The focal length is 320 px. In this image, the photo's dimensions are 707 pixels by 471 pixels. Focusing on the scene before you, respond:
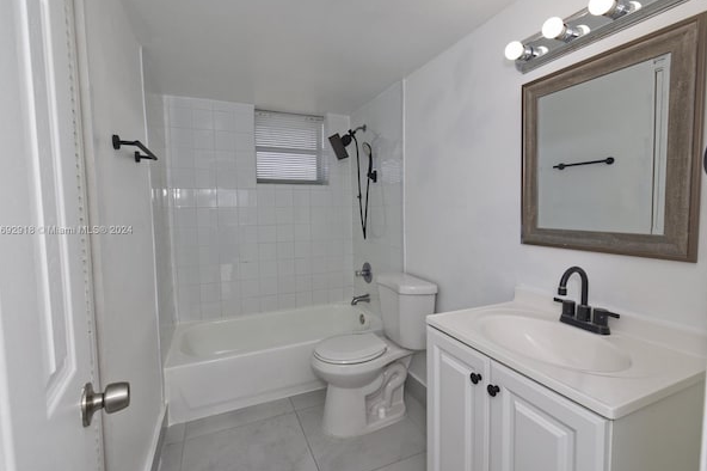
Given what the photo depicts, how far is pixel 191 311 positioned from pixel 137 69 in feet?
5.97

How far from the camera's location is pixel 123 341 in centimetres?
125

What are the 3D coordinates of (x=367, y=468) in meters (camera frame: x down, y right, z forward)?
(1.19, 0.07, 1.67)

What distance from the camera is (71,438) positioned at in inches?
19.2

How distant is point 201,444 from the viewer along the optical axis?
187cm

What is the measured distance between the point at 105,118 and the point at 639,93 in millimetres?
1832

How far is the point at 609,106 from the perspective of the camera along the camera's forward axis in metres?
1.10

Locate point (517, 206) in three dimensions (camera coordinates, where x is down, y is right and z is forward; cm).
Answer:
(-13, 75, 145)

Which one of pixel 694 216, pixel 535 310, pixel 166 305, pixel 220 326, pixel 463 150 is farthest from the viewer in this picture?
pixel 220 326

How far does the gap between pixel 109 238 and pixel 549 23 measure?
1.77 meters

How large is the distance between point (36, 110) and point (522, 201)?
1.53m

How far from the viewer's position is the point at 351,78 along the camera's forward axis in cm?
221

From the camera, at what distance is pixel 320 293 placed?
3.17 metres

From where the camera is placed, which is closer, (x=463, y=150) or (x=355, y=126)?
(x=463, y=150)

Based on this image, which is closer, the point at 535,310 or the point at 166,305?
the point at 535,310

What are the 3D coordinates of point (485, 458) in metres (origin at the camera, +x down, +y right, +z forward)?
(0.72, 0.43, 1.05)

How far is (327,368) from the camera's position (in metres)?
1.85

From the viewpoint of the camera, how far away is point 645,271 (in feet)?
3.37

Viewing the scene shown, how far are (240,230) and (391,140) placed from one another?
4.92 feet

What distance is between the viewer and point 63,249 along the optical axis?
1.69ft

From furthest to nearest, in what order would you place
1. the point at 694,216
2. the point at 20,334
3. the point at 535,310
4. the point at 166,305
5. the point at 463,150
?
the point at 166,305 → the point at 463,150 → the point at 535,310 → the point at 694,216 → the point at 20,334

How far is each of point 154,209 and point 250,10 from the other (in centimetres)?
130

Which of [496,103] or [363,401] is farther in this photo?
[363,401]
